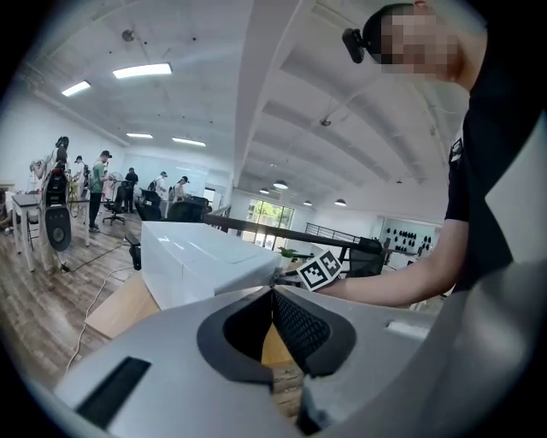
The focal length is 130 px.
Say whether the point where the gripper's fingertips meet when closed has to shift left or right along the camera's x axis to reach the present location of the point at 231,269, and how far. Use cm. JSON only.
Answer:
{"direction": "left", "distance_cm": 9.6}

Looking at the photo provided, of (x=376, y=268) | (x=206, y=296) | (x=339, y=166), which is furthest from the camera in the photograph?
(x=339, y=166)

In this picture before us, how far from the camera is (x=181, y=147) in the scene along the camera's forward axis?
4.143m

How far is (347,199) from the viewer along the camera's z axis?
227.53 inches

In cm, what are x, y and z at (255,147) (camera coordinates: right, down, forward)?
(-68.1, -279.1, 457.1)

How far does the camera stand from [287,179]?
6230 millimetres

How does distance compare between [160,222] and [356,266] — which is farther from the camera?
[356,266]

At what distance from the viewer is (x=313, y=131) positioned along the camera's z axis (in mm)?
3074

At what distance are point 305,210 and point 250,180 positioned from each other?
3214 millimetres

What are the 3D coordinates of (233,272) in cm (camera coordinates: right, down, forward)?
(-8.0, 10.8, 25.0)

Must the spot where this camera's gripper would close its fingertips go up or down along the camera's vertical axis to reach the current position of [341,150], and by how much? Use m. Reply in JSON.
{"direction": "up", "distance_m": 2.216}

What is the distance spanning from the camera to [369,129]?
2.381 m

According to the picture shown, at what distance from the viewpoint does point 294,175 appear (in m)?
6.104

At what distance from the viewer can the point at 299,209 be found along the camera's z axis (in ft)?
21.815

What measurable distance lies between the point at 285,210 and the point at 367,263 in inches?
209.69

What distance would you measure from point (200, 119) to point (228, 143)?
142.0cm

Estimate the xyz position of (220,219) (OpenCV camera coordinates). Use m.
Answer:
(-0.432, -0.006, 1.018)

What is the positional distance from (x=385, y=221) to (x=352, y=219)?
1.519 meters

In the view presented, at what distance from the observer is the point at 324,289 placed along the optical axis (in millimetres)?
282

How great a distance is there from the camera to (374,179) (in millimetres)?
4595

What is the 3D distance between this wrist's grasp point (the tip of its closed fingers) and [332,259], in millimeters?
237

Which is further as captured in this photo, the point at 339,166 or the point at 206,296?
the point at 339,166

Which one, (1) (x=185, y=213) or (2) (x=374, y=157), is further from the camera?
(2) (x=374, y=157)

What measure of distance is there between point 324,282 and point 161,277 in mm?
419

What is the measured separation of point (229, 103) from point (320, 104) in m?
2.243

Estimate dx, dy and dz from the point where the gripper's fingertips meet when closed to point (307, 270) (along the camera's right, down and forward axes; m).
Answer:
(0.074, 0.067, 0.182)

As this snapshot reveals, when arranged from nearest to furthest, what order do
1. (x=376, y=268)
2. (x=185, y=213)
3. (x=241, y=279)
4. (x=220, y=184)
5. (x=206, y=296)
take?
(x=206, y=296) → (x=241, y=279) → (x=185, y=213) → (x=376, y=268) → (x=220, y=184)
